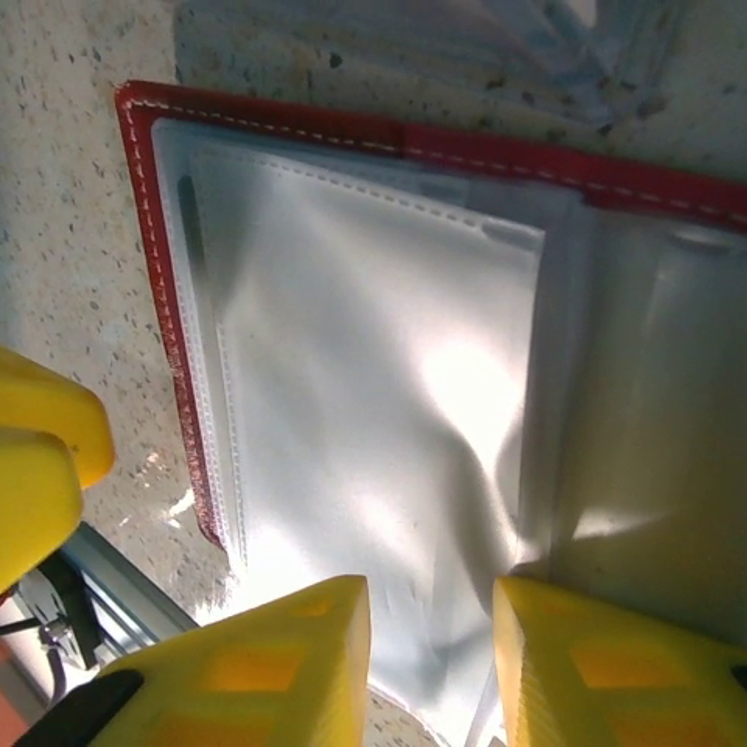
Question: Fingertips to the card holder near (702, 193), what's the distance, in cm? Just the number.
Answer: 6.8

